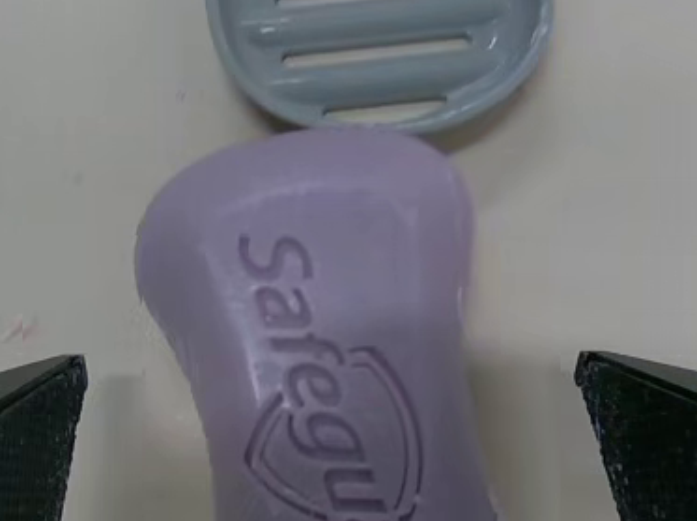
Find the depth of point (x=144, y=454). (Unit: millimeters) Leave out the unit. 106
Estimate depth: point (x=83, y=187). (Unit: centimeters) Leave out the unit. 13
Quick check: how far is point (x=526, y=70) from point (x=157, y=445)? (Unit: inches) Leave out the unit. 3
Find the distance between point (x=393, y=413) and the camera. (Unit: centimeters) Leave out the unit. 9
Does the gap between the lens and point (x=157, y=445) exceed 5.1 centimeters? yes
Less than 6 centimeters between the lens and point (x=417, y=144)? no
